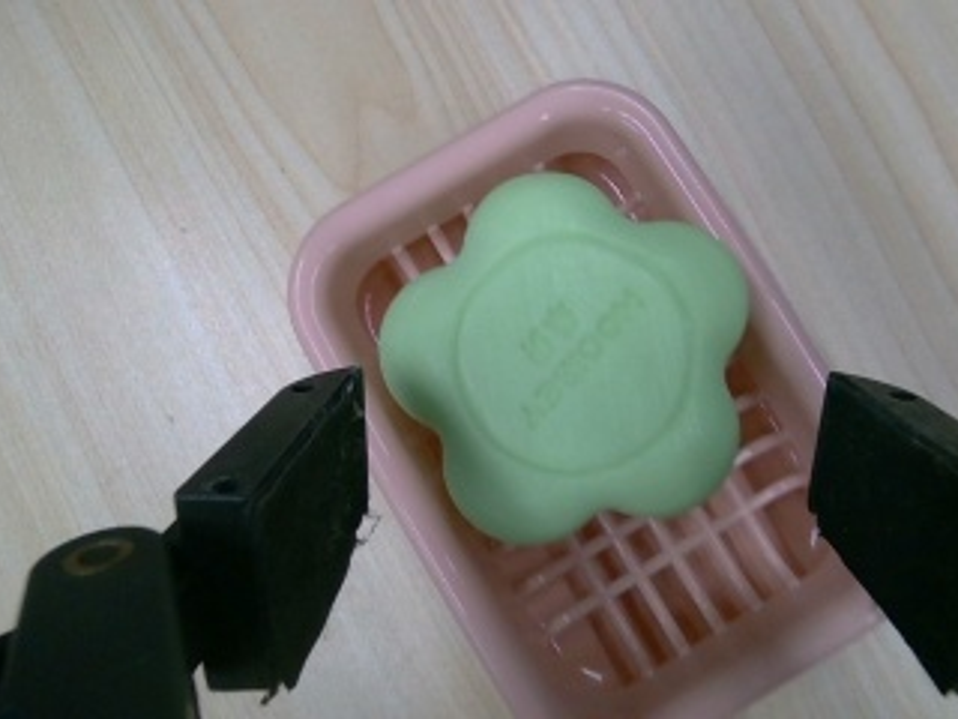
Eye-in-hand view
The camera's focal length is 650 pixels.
[INFO] the green flower-shaped soap @ (561, 340)_width: 58 mm.
[INFO] the pink soap dish @ (657, 618) camera depth: 140 mm.
